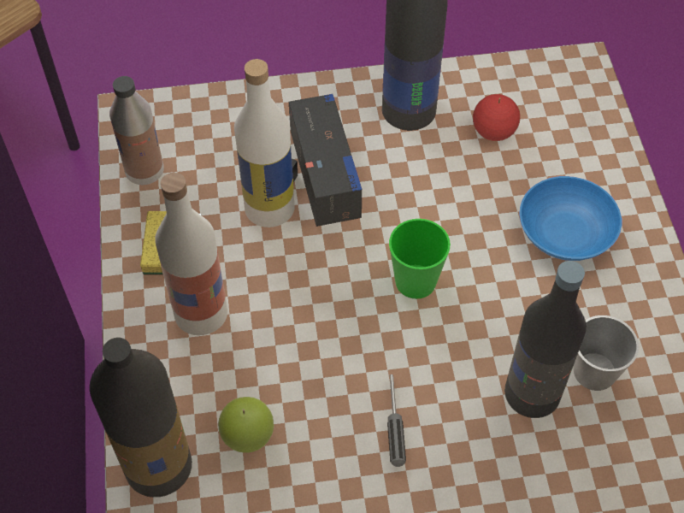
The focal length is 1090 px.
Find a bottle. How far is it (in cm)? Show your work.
Location: (190, 262)
Opposite edges: (159, 259), (216, 248)
Span in the image = √((216 - 159)² + (259 - 248)²) = 58 px
Physical span ≈ 7.3 cm
Depth = focal length × physical span / span in the image = 1090 × 7.3 / 58 = 137.2 cm
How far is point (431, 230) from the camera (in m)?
1.518
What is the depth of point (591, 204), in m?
1.627
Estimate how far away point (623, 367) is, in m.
1.401
